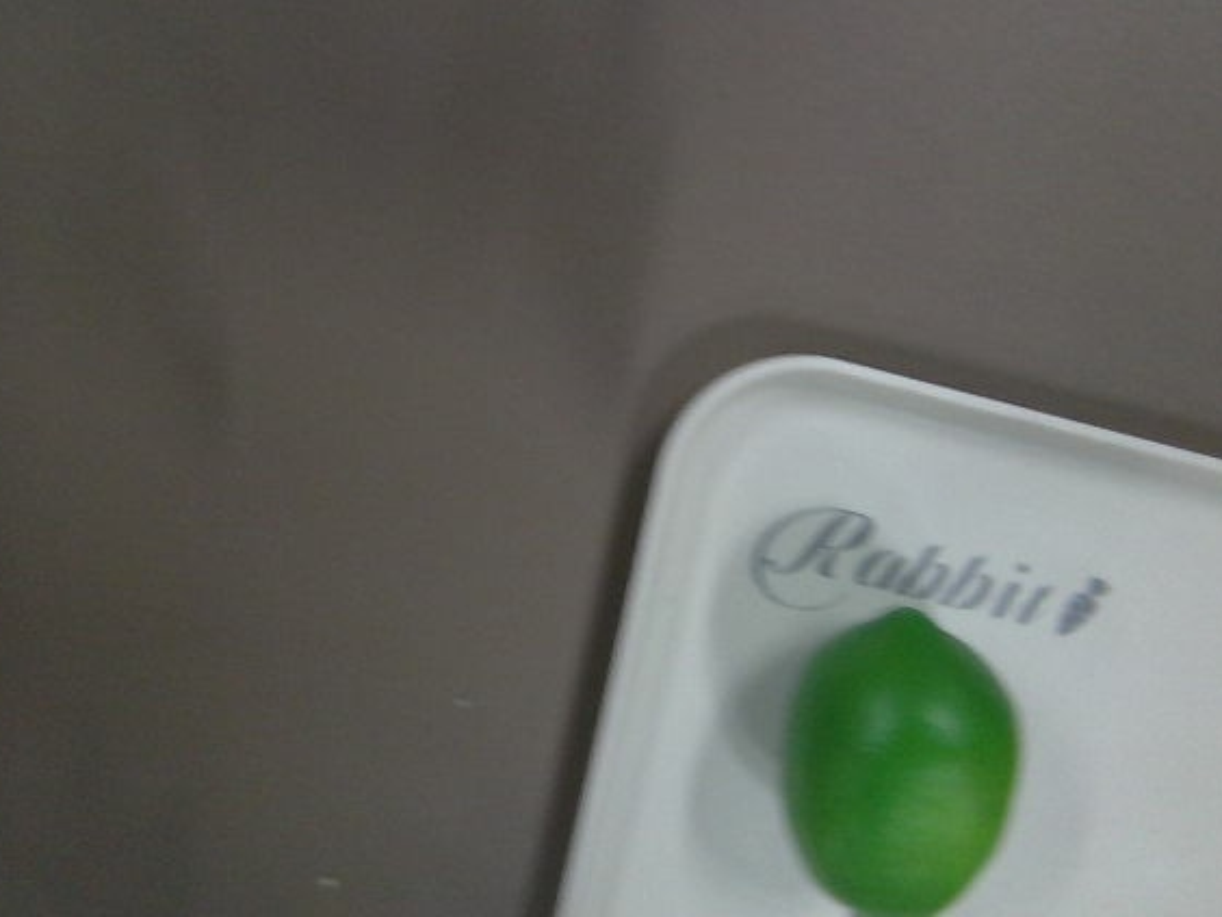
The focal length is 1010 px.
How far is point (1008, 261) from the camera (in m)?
0.26
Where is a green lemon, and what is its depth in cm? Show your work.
Location: (902, 755)
Opposite edges: (789, 736), (1009, 791)
Apparent size = √((1009 − 789)² + (791 − 736)²) = 227 px
Actual size ≈ 5.3 cm
Depth = focal length × actual size ÷ apparent size = 1010 × 5.3 ÷ 227 = 23.6 cm
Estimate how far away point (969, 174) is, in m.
0.26
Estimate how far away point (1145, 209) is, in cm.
25.6
